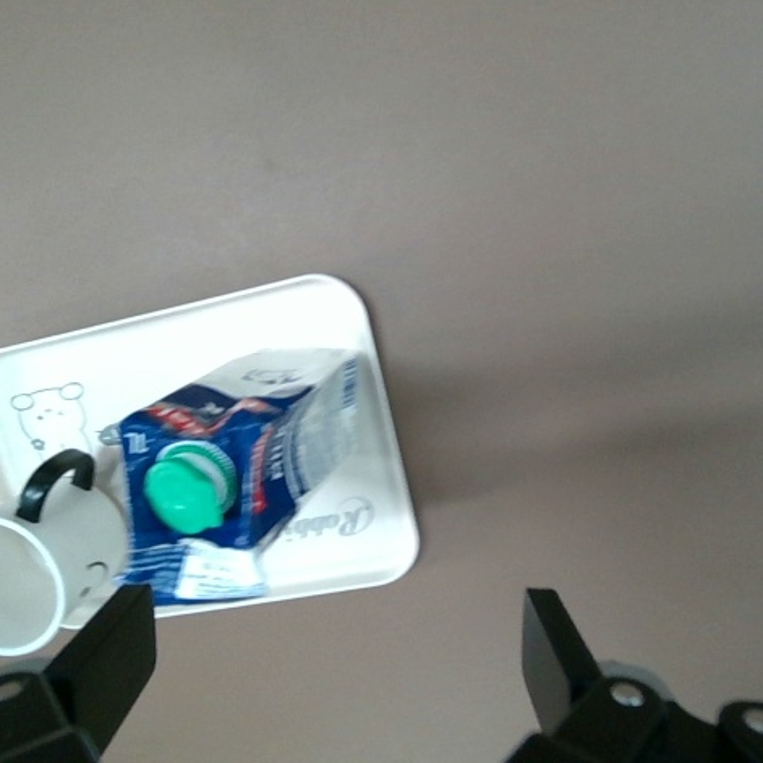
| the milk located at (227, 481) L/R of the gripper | left |
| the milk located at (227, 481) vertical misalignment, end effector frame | up 11mm |
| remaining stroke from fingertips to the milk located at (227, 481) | 76mm |
